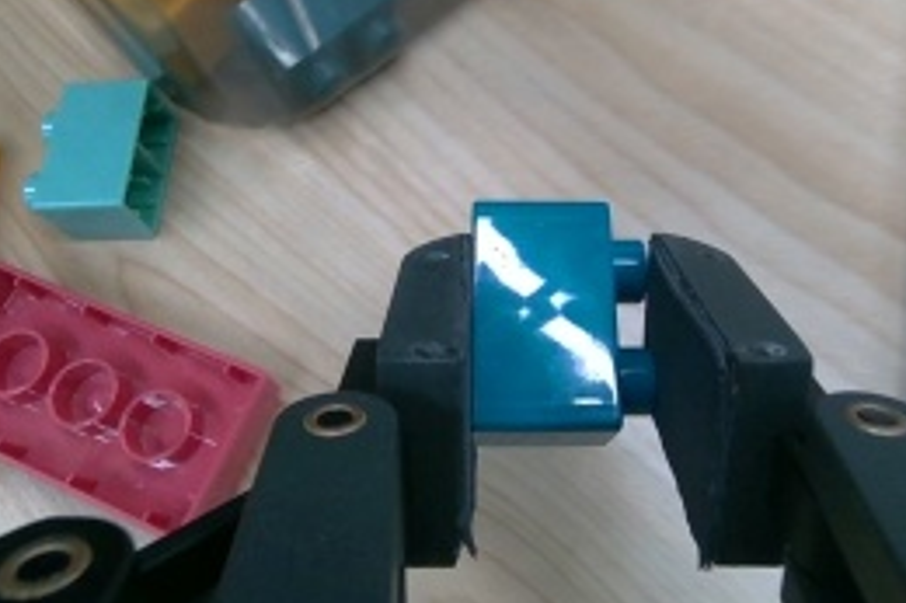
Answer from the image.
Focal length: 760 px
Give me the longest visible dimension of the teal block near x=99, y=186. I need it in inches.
Roughly 1.4 inches at its longest.
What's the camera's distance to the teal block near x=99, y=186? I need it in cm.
15.2 centimeters.
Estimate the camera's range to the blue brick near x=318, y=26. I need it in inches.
Looks like 5.9 inches.
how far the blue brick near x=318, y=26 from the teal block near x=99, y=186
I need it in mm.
Straight line: 55 millimeters.
